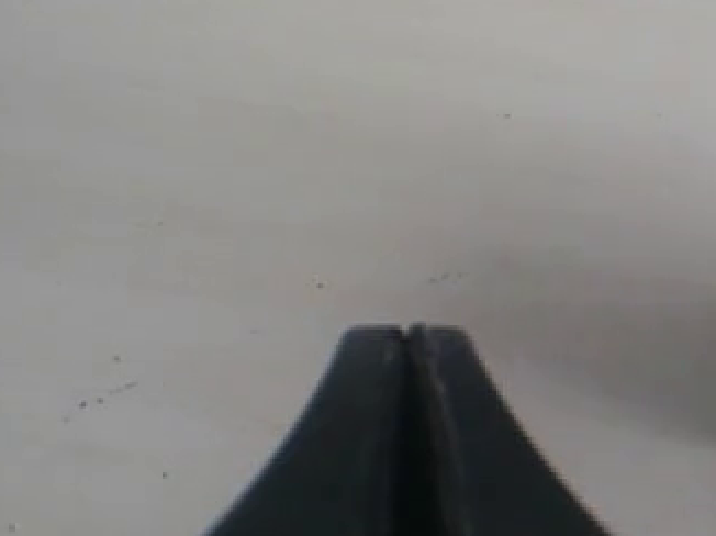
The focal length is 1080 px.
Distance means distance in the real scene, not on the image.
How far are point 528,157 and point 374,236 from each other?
0.081 metres

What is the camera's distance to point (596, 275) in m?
0.385

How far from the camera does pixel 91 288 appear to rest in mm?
369

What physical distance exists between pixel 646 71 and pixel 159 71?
22.1 centimetres

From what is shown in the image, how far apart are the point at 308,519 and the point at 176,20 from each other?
1.455 feet

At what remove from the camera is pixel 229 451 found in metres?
0.324

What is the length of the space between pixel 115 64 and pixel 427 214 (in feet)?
0.525

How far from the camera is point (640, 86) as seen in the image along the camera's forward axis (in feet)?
1.572

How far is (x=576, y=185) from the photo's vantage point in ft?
1.380

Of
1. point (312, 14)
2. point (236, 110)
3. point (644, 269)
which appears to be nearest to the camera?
point (644, 269)

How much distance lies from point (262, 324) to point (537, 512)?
282mm

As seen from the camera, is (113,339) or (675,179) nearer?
(113,339)

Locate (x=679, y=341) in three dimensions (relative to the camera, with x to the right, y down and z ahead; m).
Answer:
(0.107, 0.024, 0.364)

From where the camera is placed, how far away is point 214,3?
1.674ft

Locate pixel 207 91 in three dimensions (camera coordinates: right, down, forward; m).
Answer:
(-0.064, -0.075, 0.455)

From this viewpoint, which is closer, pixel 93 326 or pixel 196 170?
pixel 93 326

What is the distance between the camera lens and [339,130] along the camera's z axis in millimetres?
439

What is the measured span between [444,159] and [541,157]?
4.0cm

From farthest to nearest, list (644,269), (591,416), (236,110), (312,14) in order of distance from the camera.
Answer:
(312,14), (236,110), (644,269), (591,416)

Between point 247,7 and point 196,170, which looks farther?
point 247,7

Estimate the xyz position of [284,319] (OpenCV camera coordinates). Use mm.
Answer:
(-24, 17, 363)

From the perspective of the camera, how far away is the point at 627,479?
321mm

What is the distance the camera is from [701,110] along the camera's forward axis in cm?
46.8
